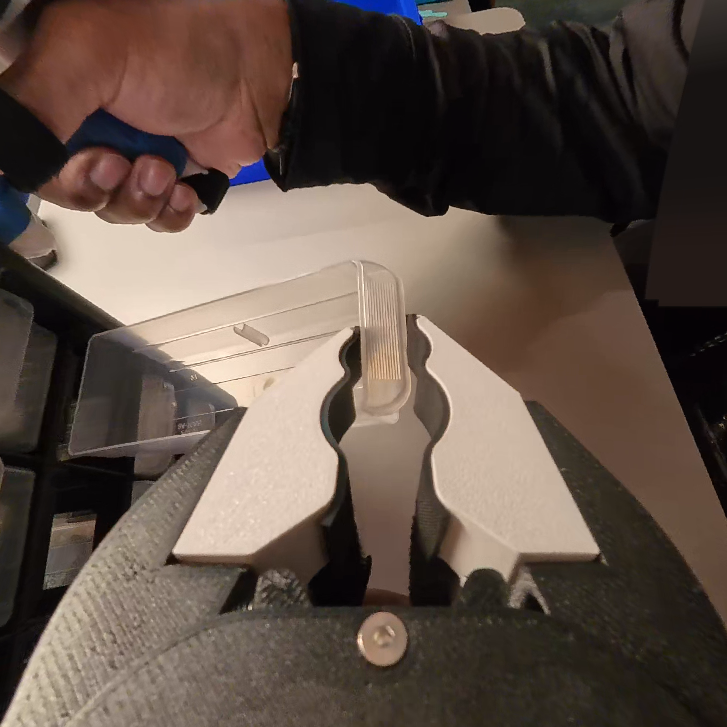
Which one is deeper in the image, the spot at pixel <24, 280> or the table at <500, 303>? table at <500, 303>
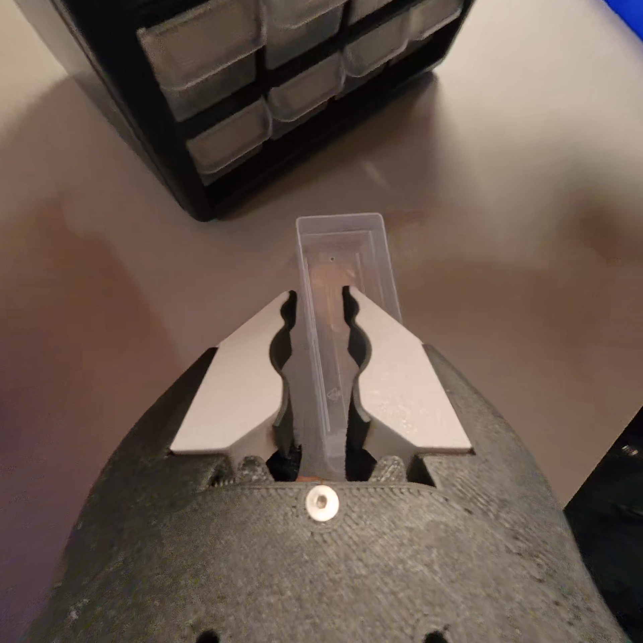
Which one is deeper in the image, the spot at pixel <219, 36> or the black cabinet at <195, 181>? black cabinet at <195, 181>
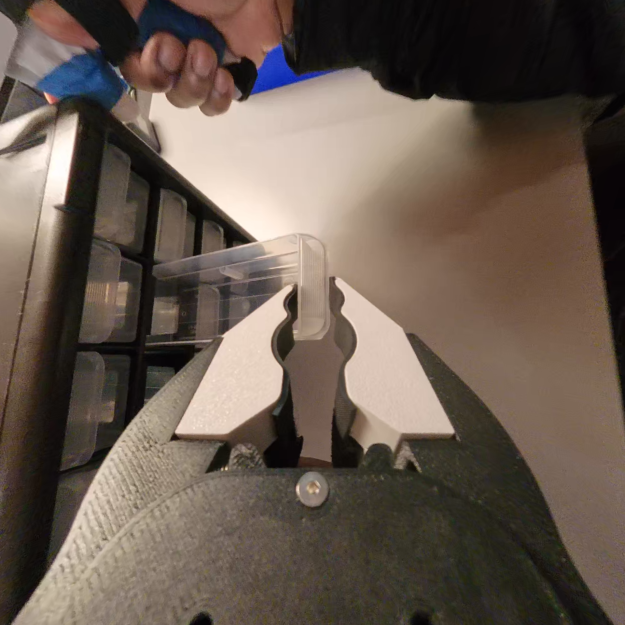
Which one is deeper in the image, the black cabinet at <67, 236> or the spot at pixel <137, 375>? spot at pixel <137, 375>
